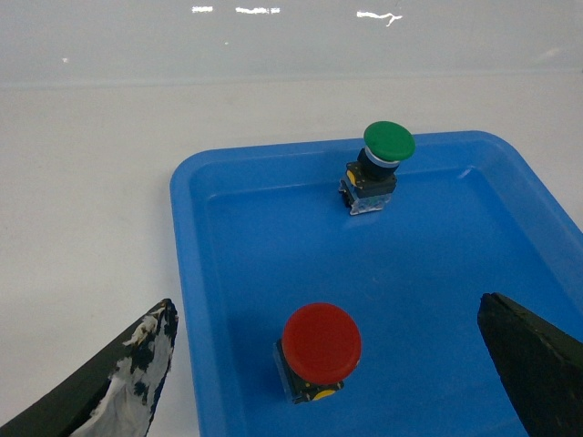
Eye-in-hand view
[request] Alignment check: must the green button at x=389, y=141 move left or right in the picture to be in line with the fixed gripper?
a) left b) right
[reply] a
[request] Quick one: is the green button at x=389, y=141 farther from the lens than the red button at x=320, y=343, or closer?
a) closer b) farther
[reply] b
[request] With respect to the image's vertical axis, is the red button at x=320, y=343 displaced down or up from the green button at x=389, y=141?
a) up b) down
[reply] b
